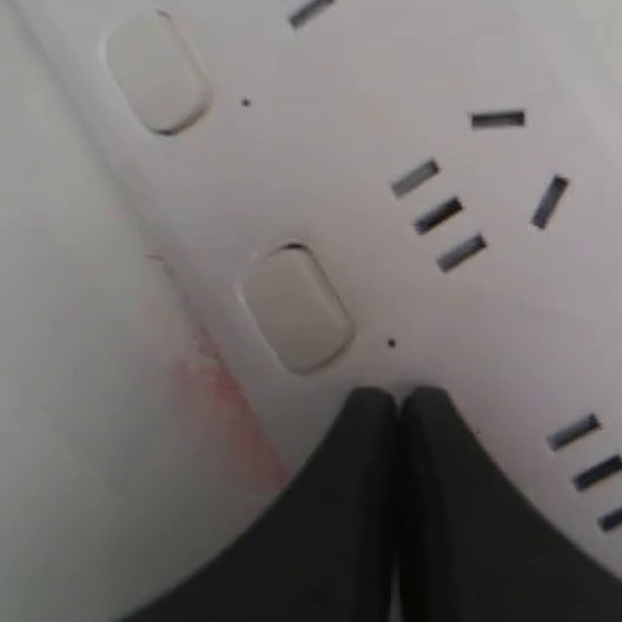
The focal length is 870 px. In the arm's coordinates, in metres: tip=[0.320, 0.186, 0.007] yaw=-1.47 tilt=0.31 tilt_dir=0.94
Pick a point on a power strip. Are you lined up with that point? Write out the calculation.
Power strip: pixel (569, 294)
Where the gripper would land: (424, 451)
Error right in the picture: about 0.021 m
Error up in the picture: about 0.028 m
Picture right, in the arm's axes = (cos(yaw), sin(yaw)) = (cos(-1.47), sin(-1.47)) = (0.101, -0.995)
Picture up, in the arm's axes = (-sin(yaw), cos(yaw)) = (0.995, 0.101)
Move = error right * picture right + error up * picture up = 0.021 * (0.101, -0.995) + 0.028 * (0.995, 0.101) = (0.030, -0.018) m
New position = tip + move = (0.320, 0.186) + (0.030, -0.018) = (0.350, 0.168) m
Length of the move = sqrt(0.030^2 + (-0.018)^2) = 0.035 m
Lined up (within 0.02 m)? 0.035 >= 0.02, so no
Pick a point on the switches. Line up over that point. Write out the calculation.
Switches: pixel (294, 308)
Where the gripper would land: (424, 451)
Error right in the picture: about -0.020 m
Error up in the picture: about 0.023 m
Picture right, in the arm's axes = (cos(yaw), sin(yaw)) = (cos(-1.47), sin(-1.47)) = (0.101, -0.995)
Picture up, in the arm's axes = (-sin(yaw), cos(yaw)) = (0.995, 0.101)
Move = error right * picture right + error up * picture up = -0.020 * (0.101, -0.995) + 0.023 * (0.995, 0.101) = (0.021, 0.022) m
New position = tip + move = (0.320, 0.186) + (0.021, 0.022) = (0.341, 0.208) m
Length of the move = sqrt(0.021^2 + 0.022^2) = 0.030 m
Already lined up (within 0.02 m)? 0.030 >= 0.02, so no
